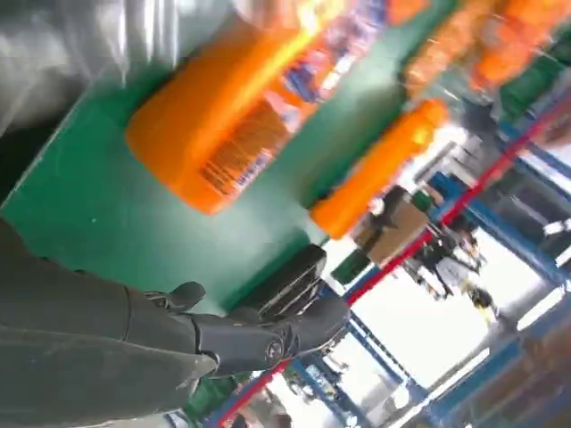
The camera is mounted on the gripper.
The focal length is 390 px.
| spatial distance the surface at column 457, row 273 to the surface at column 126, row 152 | 390.5 cm |
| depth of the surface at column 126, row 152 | 26.0 cm |
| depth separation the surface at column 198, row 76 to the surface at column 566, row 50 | 215.4 cm |
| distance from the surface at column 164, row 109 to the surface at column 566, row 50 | 289.1 cm |
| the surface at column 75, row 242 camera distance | 29.5 cm |
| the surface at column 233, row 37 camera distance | 24.5 cm |
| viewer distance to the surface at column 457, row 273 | 372.7 cm |
